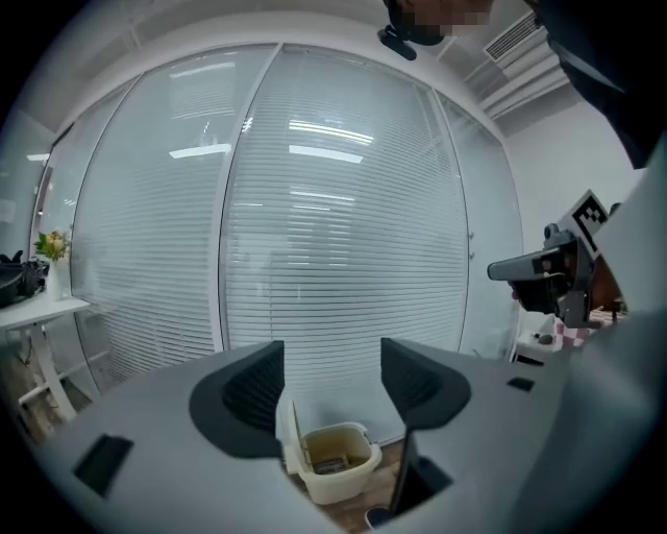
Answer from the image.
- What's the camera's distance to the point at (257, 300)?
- 450 mm
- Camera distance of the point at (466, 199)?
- 706 mm
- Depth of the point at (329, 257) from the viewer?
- 502 mm
